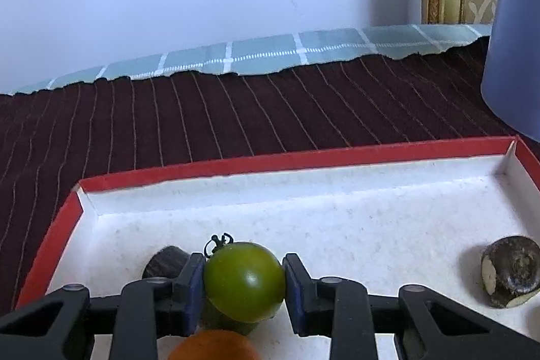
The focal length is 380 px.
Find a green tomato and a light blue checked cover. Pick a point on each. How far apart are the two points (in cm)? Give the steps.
Green tomato: pixel (243, 278), depth ~ 12.9 cm
Light blue checked cover: pixel (266, 54), depth ~ 44.9 cm
Difference in the image plane ~ 18.2 cm
Depth difference = 44.9 - 12.9 = 32.0 cm
Distance = sqrt(difference in the image plane**2 + depth difference**2) = sqrt(18.2**2 + 32.0**2) = 36.8 cm
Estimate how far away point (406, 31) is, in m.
0.466
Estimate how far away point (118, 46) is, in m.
0.770
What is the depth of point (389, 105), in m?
0.328
